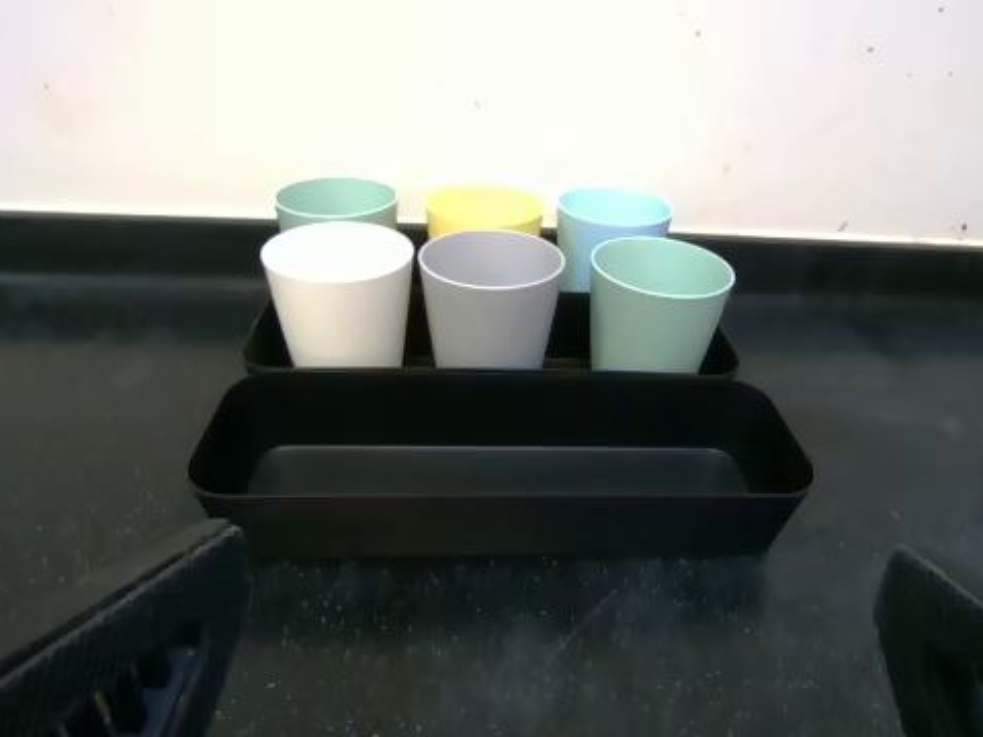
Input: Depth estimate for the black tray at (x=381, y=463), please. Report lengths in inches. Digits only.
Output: 14
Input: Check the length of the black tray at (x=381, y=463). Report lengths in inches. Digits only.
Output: 11
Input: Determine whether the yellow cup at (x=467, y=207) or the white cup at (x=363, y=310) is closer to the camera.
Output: white cup
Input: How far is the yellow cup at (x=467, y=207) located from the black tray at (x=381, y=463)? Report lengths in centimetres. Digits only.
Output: 21
